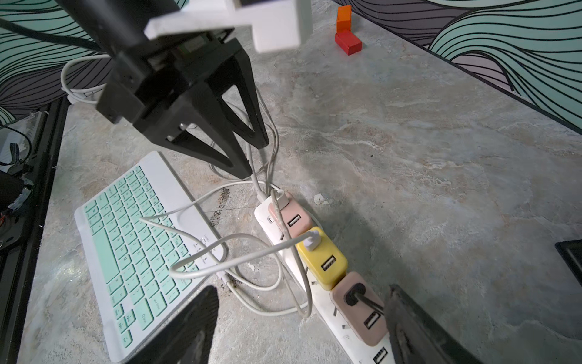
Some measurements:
[INFO] measured depth of the yellow charger at pixel column 321, row 261 (cm): 16.5
[INFO] measured depth of the green keyboard at pixel column 126, row 251 (cm): 27.9
[INFO] measured depth of the surface at column 248, row 278 (cm): 23.7
[INFO] measured depth of the surface at column 279, row 259 (cm): 23.6
[INFO] measured depth of the surface at column 346, row 66 (cm): 38.0
[INFO] measured depth of the surface at column 342, row 34 (cm): 41.6
[INFO] estimated depth of the surface at column 523, row 85 (cm): 30.2
